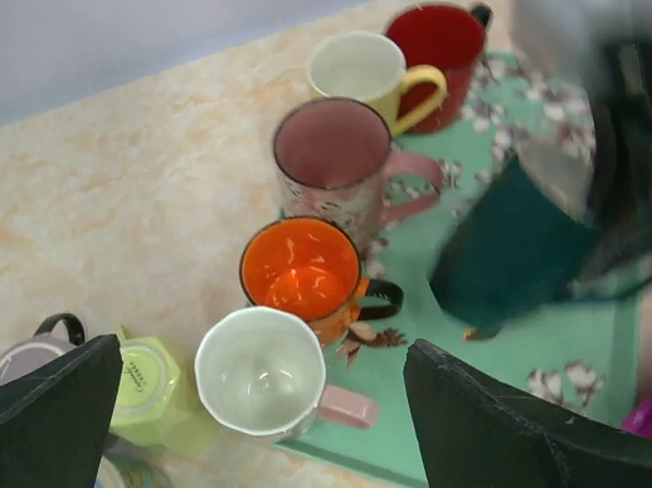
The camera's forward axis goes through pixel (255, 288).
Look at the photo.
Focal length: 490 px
In the camera's frame, with x right, y down, z forward, what is the (x, y, z) position of the mauve mug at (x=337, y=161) in centimetres? Answer: 6.2, -9.6, 37.0
